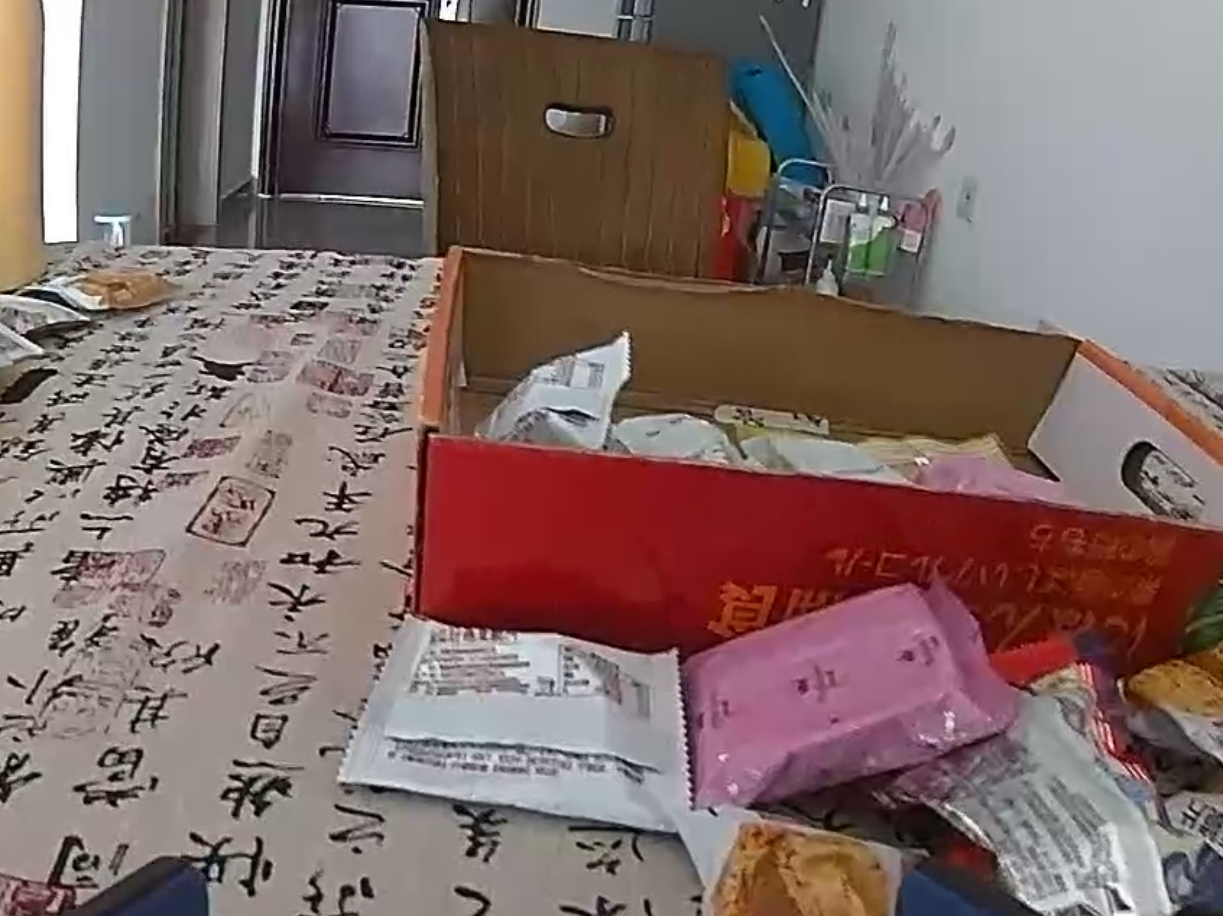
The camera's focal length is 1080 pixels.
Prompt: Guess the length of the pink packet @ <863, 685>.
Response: 7.9 cm

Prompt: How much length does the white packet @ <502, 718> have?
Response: 8.3 cm

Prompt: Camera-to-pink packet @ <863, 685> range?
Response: 26.3 cm

